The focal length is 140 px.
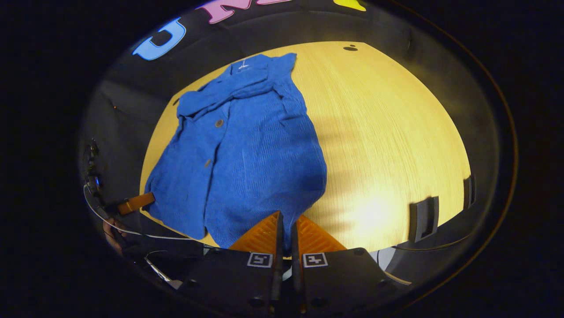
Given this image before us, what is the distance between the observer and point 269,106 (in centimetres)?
26.0

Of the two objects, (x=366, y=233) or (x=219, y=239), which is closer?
(x=366, y=233)

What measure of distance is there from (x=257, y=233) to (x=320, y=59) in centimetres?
50.2

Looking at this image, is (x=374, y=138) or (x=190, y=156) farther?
(x=190, y=156)

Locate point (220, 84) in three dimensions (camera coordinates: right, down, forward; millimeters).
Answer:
(-199, -279, 343)

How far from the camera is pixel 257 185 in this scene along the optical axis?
202 millimetres

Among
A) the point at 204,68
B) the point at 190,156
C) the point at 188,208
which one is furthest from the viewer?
the point at 204,68

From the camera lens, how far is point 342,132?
208mm

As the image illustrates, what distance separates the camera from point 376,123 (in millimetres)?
195

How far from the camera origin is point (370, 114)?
0.20 m

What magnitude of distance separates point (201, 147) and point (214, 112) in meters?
0.12

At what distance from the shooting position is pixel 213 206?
0.657ft

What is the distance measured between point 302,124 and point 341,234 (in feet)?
0.64

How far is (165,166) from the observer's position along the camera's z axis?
28.6 cm

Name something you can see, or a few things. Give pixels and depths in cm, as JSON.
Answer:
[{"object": "blue corduroy jacket", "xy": [246, 150], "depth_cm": 22.7}, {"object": "yellow wooden tabletop", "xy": [388, 145], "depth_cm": 17.8}]

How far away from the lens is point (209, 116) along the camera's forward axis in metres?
0.30

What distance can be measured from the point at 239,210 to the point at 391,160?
0.800ft

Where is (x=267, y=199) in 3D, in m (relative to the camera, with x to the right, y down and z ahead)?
(-0.024, 0.057, 0.190)
